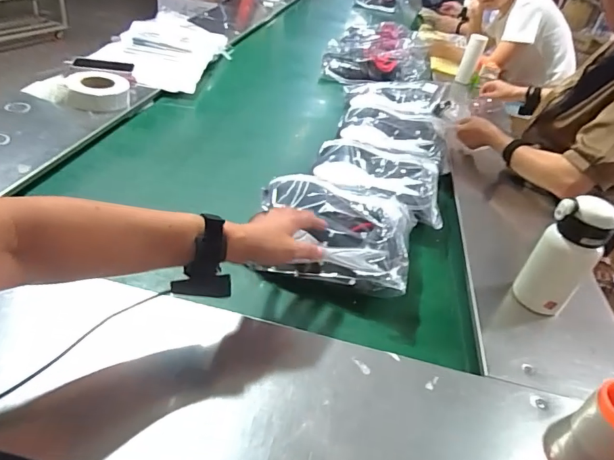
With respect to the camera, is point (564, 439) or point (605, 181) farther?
point (605, 181)

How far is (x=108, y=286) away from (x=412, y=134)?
77.8 centimetres

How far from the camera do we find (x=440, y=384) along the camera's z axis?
0.574 m

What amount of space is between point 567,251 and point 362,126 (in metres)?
0.610

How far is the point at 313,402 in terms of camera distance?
20.62 inches

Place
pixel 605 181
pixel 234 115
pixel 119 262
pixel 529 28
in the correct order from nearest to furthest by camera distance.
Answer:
pixel 119 262
pixel 605 181
pixel 234 115
pixel 529 28

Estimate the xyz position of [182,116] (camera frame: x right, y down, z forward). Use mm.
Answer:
(-336, -305, 1194)

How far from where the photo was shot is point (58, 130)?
0.947 m

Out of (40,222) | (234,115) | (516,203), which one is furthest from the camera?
(234,115)

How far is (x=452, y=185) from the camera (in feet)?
3.504

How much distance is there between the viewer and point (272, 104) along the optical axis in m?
1.391

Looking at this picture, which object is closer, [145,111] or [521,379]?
[521,379]

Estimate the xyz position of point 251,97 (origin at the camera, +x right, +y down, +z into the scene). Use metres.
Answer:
(-0.175, -0.420, 1.409)

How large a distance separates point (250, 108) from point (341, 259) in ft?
2.564

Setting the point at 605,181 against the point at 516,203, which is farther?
the point at 516,203

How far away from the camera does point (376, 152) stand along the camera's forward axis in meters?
0.988

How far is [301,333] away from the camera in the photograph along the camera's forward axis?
60.7cm

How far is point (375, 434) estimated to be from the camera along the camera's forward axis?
506mm

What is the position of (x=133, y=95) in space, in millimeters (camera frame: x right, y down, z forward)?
(-457, -356, 1168)

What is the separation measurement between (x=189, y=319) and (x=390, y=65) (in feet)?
4.479

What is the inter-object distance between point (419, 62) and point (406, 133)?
26.59 inches

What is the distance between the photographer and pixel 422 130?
1.102 m

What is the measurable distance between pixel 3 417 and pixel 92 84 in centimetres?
83.2
